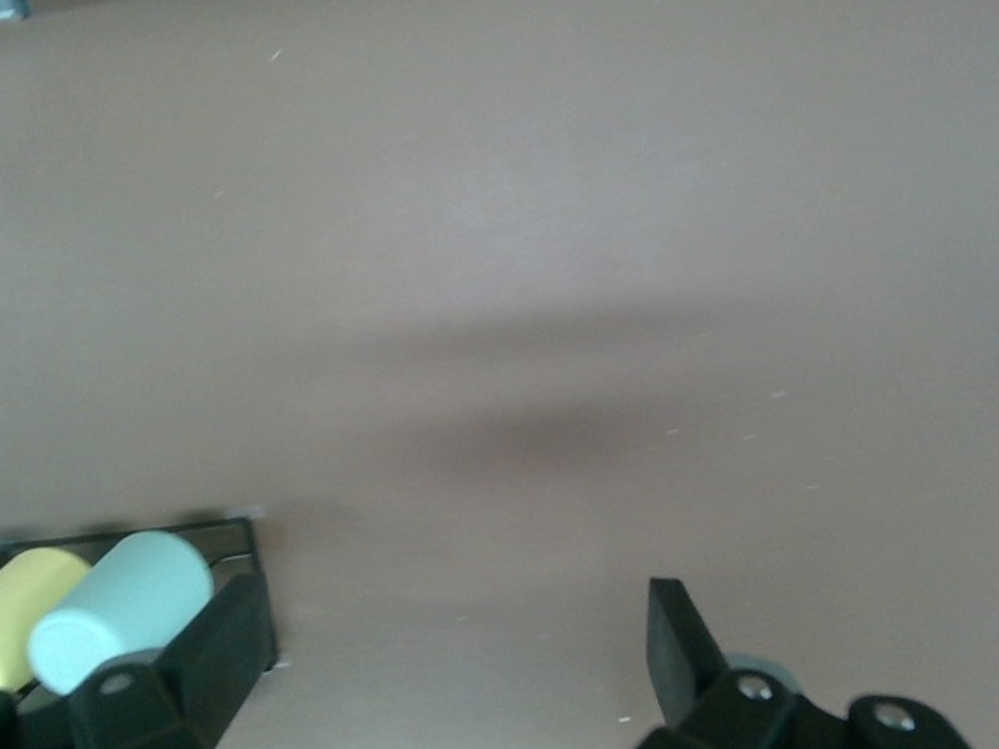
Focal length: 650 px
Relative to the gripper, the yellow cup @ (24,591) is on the left.
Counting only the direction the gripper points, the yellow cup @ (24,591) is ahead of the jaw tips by 236 mm.
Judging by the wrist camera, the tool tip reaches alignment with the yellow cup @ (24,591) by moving down.
